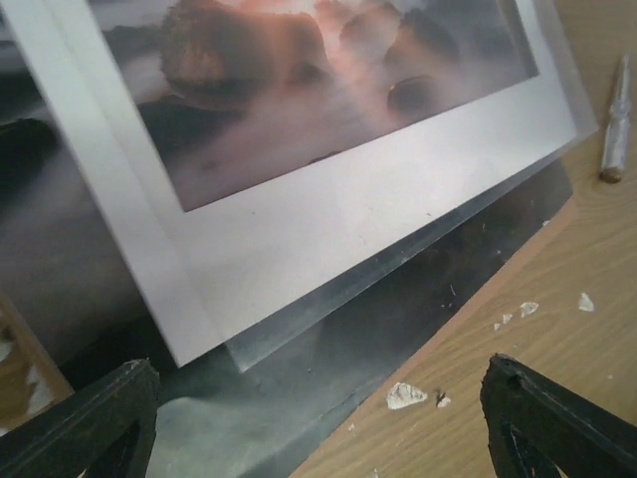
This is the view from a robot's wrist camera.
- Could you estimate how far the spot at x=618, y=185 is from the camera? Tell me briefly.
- 31.2 centimetres.
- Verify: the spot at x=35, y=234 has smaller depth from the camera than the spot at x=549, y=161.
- Yes
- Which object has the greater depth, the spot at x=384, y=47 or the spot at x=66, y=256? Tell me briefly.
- I'd go with the spot at x=384, y=47.
